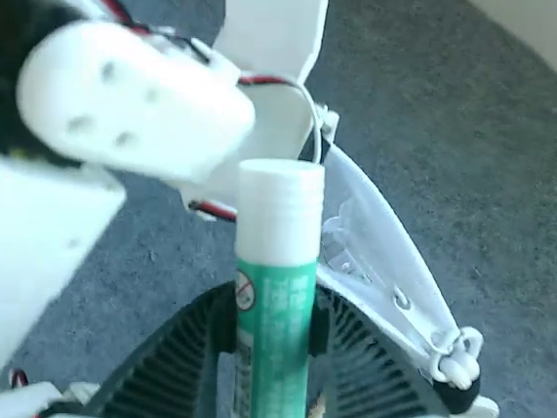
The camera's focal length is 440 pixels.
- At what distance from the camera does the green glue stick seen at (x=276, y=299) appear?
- around 4.3 in
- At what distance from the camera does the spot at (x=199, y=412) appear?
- around 3.3 in
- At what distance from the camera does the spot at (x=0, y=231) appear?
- around 2.9 in
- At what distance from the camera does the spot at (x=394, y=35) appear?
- around 19.2 in
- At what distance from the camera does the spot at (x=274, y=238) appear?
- around 4.1 in
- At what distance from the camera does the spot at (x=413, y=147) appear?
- around 16.6 in
